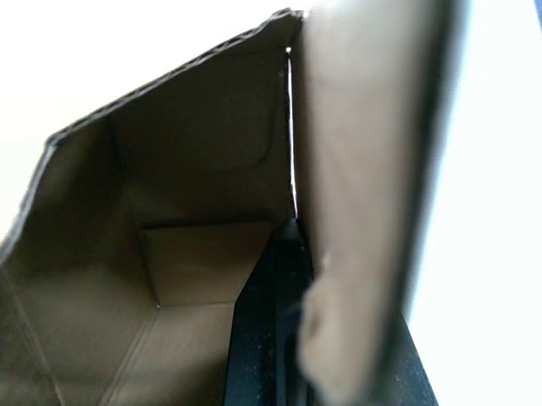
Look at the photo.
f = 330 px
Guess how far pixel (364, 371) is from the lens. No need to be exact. about 6 centimetres
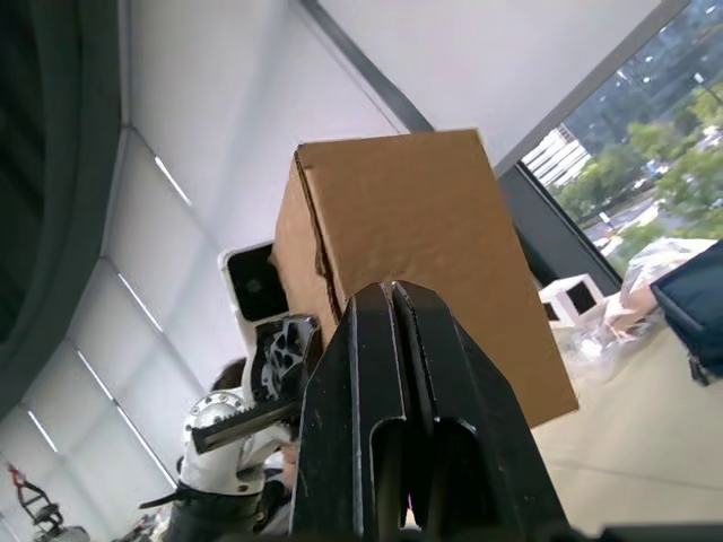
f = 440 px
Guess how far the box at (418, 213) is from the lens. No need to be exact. about 13 centimetres
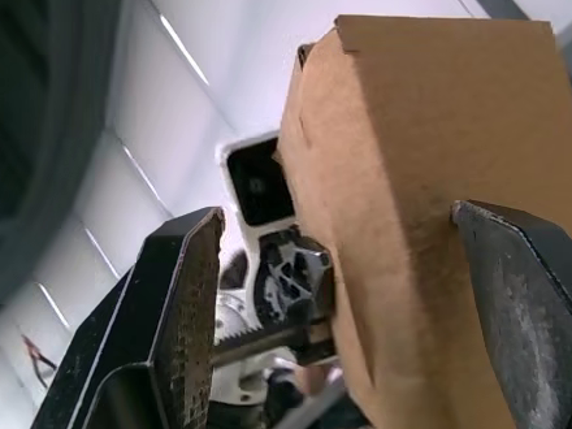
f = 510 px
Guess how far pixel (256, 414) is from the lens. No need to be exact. about 33 centimetres
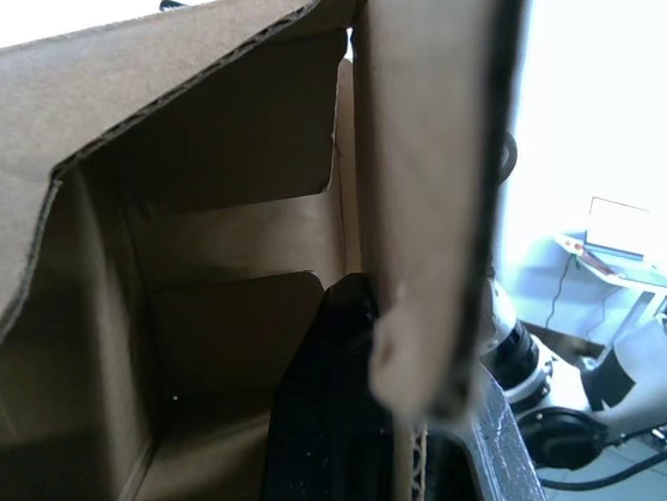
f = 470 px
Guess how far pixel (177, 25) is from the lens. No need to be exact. about 6 centimetres
